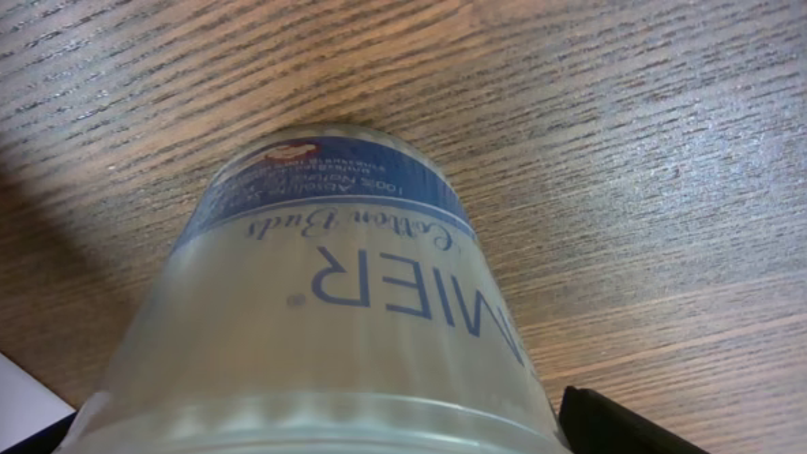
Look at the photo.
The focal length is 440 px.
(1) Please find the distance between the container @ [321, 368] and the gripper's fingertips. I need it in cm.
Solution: approximately 4.6 cm
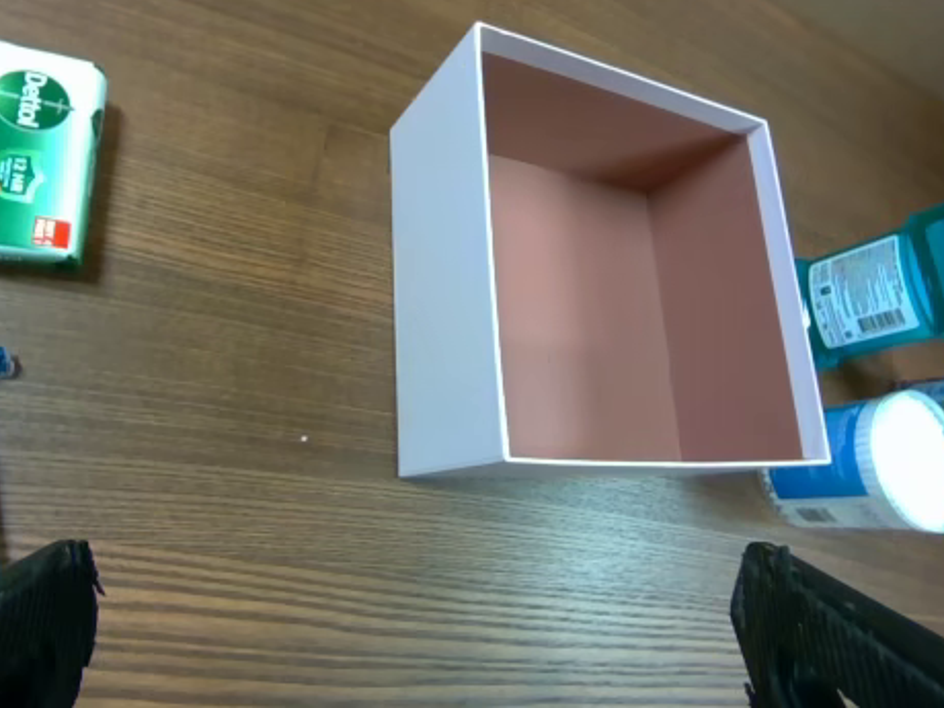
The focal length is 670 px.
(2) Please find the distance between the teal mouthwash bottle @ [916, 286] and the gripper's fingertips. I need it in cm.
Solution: approximately 41.3 cm
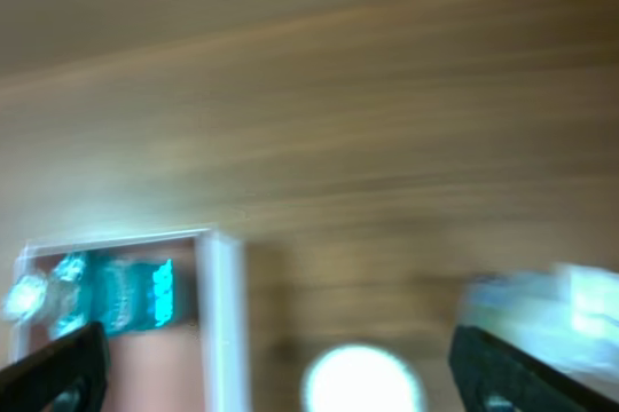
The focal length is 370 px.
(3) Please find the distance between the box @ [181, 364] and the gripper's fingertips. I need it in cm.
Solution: approximately 35.6 cm
